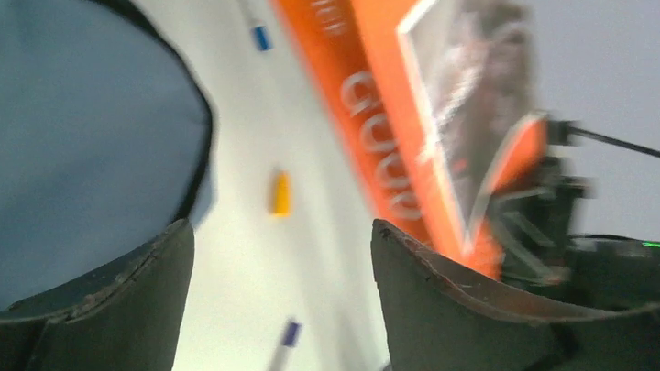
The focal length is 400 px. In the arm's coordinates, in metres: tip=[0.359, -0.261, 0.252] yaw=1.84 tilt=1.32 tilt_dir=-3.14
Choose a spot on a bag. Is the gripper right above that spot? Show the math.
Bag: pixel (33, 144)
Where the gripper would land: (65, 273)
Error right in the picture ≈ -0.046 m
Error up in the picture ≈ 0.089 m
Picture right, in the arm's axes = (cos(yaw), sin(yaw)) = (cos(1.84), sin(1.84)) = (-0.266, 0.964)
Picture up, in the arm's axes = (-sin(yaw), cos(yaw)) = (-0.964, -0.266)
Move = error right × picture right + error up × picture up = -0.046 × (-0.266, 0.964) + 0.089 × (-0.964, -0.266) = (-0.074, -0.068) m
Goal = tip + move = (0.359, -0.261) + (-0.074, -0.068) = (0.285, -0.329) m
Distance to move = √((-0.074)² + (-0.068)²) = 0.100 m
Lined up (within 0.02 m)? 0.100 ≥ 0.02, so no
